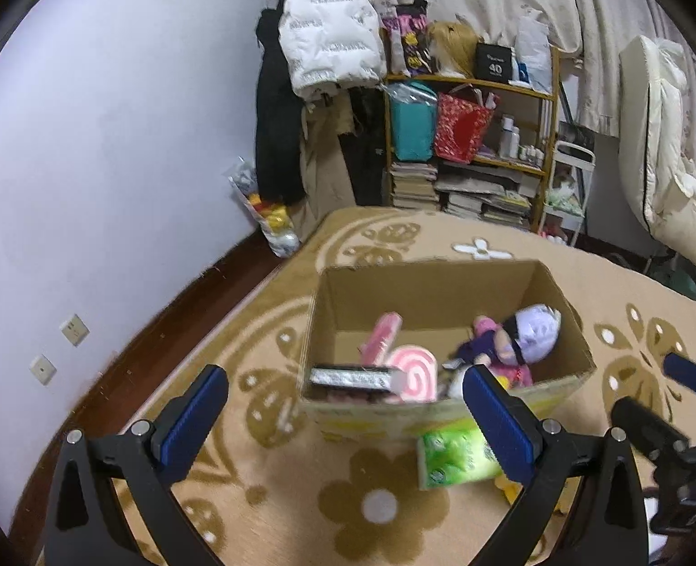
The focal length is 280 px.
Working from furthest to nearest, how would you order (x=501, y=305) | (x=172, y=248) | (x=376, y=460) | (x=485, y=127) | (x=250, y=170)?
1. (x=250, y=170)
2. (x=172, y=248)
3. (x=485, y=127)
4. (x=501, y=305)
5. (x=376, y=460)

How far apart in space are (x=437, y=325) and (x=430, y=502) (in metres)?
0.209

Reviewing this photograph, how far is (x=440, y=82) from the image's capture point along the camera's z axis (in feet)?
2.762

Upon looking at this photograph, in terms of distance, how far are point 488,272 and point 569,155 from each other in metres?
0.990

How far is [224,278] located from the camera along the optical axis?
3.916ft

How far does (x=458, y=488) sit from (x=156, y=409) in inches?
14.42

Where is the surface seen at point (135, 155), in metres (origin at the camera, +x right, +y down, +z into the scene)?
(-0.721, -0.437, 0.672)

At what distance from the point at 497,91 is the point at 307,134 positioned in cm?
81.4

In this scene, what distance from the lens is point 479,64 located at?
0.724 metres

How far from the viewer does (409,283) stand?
0.942 feet

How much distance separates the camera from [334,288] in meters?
0.295

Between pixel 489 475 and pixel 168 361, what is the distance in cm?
107.3

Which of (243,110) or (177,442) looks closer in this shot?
(177,442)

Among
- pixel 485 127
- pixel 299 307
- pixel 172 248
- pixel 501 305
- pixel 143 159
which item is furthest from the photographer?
pixel 172 248

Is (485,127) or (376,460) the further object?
(485,127)

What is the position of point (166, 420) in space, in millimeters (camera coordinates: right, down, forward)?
(-55, 42, 64)

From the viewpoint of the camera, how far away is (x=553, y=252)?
18.11 inches

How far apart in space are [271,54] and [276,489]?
1.175 m

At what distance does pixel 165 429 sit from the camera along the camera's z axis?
0.061 m

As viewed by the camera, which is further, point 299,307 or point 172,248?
point 172,248

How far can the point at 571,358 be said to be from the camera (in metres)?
0.192

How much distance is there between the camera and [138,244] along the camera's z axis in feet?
2.593

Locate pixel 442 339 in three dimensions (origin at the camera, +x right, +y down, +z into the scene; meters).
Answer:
(0.117, 0.070, 0.327)
